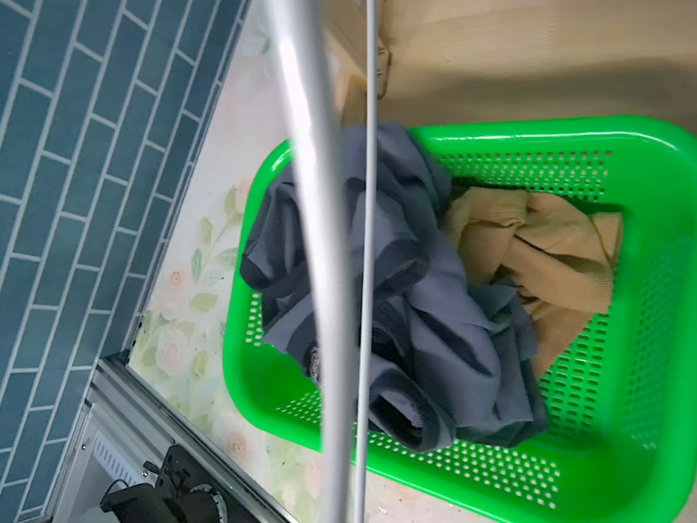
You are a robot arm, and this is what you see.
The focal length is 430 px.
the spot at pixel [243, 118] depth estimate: 61 centimeters
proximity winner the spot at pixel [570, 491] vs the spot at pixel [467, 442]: the spot at pixel [570, 491]
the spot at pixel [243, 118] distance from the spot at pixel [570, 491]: 54 centimeters
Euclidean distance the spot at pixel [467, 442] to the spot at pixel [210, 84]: 59 centimeters
